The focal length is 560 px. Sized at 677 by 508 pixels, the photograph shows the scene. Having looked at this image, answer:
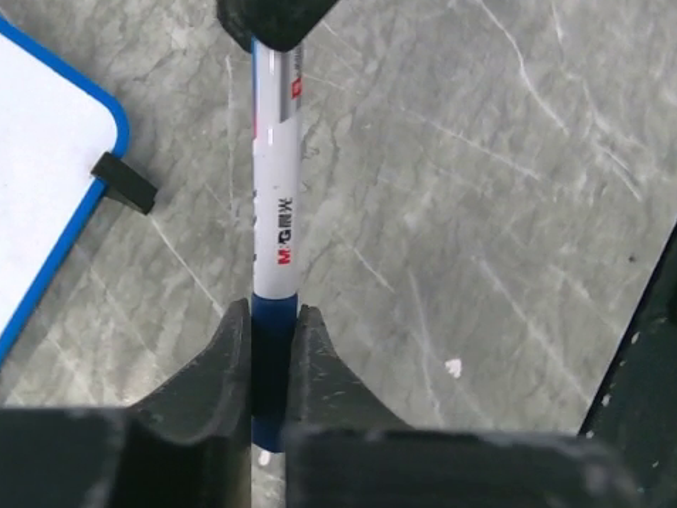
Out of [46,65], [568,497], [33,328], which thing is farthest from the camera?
[33,328]

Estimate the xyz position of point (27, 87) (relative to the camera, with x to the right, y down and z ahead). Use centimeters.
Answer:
(-13.5, -7.2, 23.2)

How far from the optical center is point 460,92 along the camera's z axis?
0.320 m

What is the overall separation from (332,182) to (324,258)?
0.139 ft

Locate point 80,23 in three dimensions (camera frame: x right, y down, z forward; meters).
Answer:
(-0.144, -0.129, 0.299)

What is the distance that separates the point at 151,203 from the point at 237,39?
0.578 ft

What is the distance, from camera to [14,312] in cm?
24.2

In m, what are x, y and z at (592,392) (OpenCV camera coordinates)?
(0.133, 0.073, 0.299)

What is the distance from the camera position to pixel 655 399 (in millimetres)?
300

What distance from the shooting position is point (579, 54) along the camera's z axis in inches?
13.16

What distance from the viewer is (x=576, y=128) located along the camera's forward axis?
1.067 ft

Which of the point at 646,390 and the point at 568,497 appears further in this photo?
the point at 646,390

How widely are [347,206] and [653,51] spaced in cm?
21.2

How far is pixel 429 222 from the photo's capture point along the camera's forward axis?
0.304 metres

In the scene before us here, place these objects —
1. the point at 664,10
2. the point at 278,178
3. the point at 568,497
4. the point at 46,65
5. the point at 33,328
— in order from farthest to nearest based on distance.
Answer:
1. the point at 664,10
2. the point at 33,328
3. the point at 46,65
4. the point at 278,178
5. the point at 568,497

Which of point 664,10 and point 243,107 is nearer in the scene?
point 243,107

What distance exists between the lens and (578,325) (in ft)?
0.998

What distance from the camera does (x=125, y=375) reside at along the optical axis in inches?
10.61

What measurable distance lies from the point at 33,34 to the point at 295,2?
0.870 feet

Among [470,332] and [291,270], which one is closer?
[291,270]

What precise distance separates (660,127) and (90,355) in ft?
1.120

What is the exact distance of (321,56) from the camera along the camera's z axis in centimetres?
31.4

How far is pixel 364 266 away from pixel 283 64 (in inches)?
7.70
